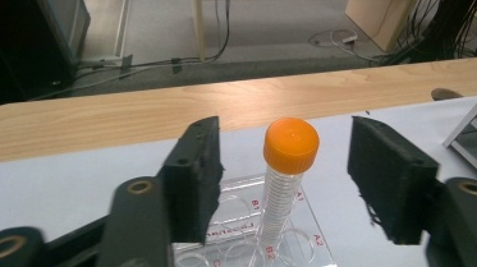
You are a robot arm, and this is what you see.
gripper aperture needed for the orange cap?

0.8in

